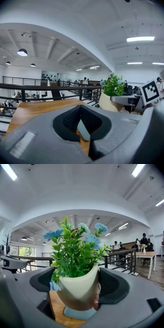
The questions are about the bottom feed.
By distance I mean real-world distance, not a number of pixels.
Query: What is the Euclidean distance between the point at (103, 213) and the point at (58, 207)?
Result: Roughly 137 centimeters
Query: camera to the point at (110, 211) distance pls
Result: Roughly 121 centimeters
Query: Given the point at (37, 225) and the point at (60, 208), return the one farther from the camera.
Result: The point at (37, 225)
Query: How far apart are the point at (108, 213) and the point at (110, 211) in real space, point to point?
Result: Roughly 11 centimeters
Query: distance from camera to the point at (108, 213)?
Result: Roughly 129 centimeters
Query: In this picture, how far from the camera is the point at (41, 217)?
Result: Roughly 110 centimeters
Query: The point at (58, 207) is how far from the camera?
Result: Roughly 107 centimeters
